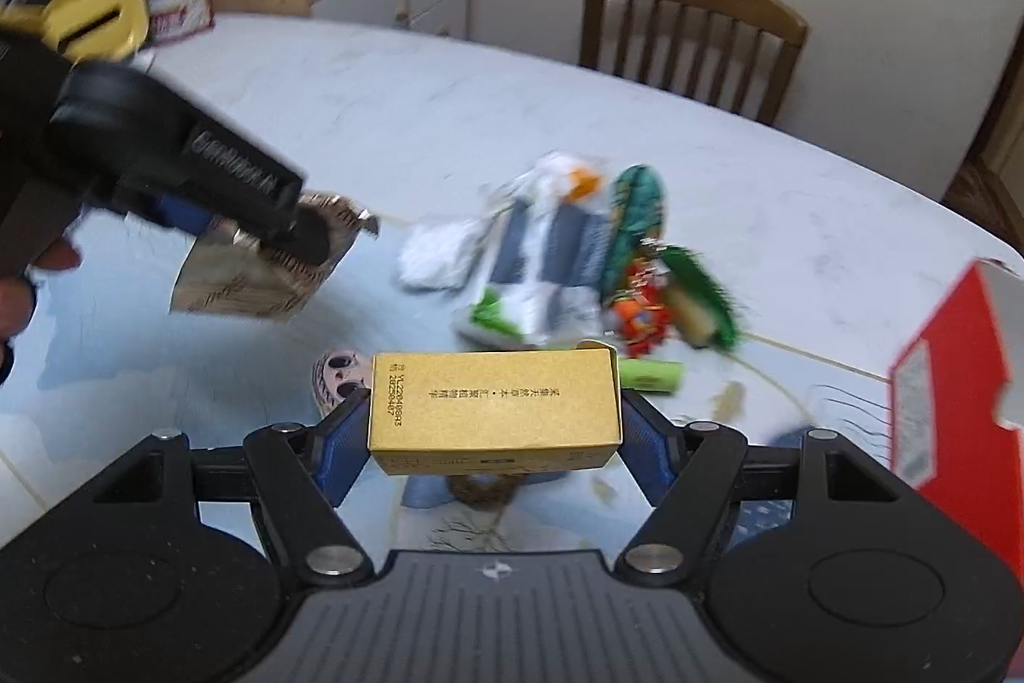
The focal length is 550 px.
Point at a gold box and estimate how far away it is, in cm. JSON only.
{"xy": [494, 409], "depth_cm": 12.8}
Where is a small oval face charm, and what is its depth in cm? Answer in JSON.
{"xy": [334, 375], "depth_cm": 24.5}
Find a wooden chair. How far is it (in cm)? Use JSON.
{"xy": [689, 30], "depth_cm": 98.9}
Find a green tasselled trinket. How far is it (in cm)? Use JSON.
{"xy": [689, 293], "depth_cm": 30.8}
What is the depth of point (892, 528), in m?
0.052
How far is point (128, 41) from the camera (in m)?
0.553
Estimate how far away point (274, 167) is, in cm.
15.4
